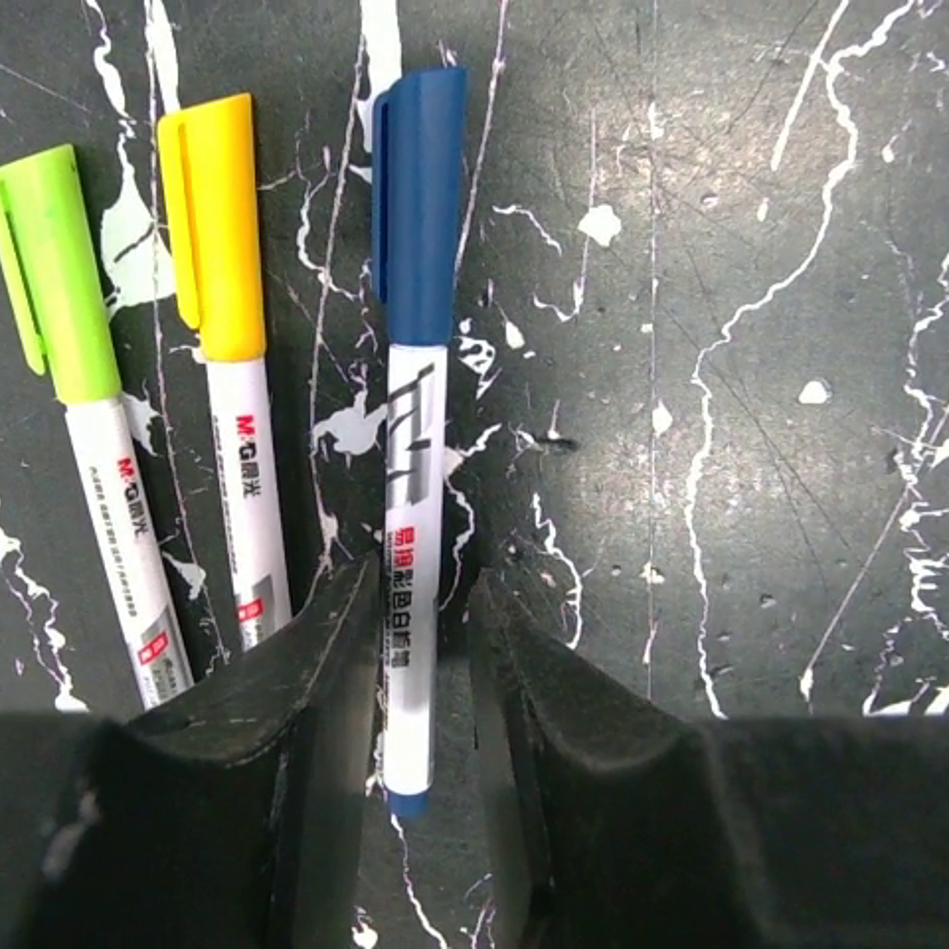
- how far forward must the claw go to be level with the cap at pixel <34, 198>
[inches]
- 1.2 inches
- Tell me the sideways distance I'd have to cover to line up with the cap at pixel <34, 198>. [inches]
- left 2.4 inches
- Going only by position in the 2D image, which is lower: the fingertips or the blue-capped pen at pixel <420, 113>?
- the fingertips
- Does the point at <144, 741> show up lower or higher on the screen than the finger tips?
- lower
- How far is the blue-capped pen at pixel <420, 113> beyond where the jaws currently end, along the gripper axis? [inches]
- 1.4 inches
